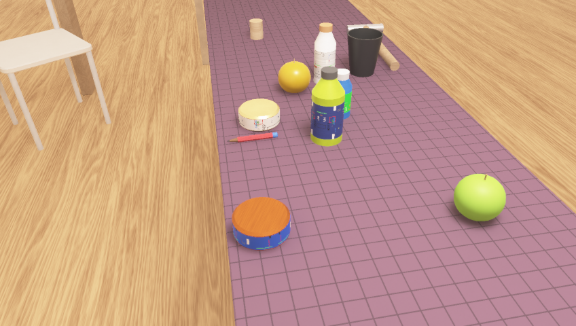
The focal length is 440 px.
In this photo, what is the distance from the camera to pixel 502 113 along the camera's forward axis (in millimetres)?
2583

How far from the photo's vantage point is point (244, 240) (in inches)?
24.50

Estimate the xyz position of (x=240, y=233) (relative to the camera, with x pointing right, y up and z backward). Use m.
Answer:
(-0.067, -0.098, -0.619)

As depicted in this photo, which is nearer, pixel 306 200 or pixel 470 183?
pixel 470 183

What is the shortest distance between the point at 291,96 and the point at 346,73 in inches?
6.97

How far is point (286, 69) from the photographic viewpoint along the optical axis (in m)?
0.993

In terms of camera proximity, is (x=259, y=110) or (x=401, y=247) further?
(x=259, y=110)

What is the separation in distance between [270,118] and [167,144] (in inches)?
62.71

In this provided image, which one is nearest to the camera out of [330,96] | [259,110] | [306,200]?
[306,200]

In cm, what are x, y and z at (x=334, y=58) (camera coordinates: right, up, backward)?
(11.0, 24.7, -104.0)

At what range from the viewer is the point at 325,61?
1.032 metres

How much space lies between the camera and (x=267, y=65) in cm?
116.9

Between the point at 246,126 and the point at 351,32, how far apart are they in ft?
1.315

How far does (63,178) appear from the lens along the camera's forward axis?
6.938 feet

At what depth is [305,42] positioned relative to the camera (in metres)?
1.305

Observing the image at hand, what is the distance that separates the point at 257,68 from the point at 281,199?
21.09 inches

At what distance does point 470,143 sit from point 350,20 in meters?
0.767

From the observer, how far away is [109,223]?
1.857 meters

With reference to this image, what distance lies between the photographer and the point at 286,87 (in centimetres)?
100.6

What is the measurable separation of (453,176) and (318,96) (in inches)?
10.84

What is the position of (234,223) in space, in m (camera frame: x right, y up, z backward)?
(-0.076, -0.086, -0.628)

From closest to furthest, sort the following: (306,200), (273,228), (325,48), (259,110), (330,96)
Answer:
(273,228)
(306,200)
(330,96)
(259,110)
(325,48)

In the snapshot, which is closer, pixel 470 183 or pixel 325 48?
pixel 470 183
